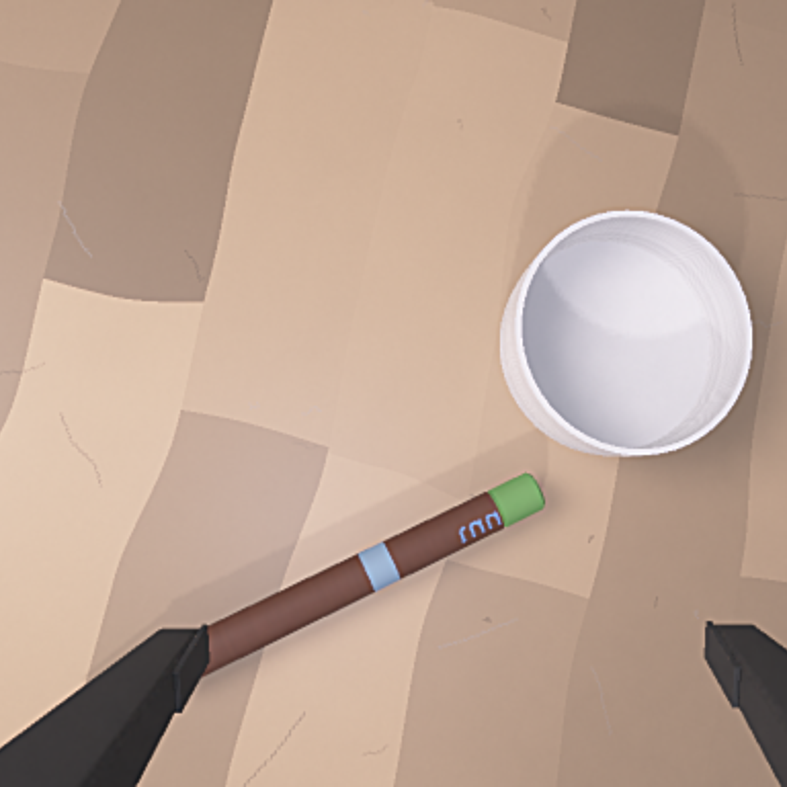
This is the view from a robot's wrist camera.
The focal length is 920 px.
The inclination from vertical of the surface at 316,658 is 90°.
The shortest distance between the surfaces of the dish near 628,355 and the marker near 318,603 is 0.014m.
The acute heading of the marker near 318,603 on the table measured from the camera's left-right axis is 25°.
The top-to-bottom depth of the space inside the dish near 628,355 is 0.024m.
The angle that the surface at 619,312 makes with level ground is 0°.
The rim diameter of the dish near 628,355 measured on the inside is 0.069m.
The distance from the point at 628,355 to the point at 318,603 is 0.122m.
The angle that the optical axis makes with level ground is 82°.
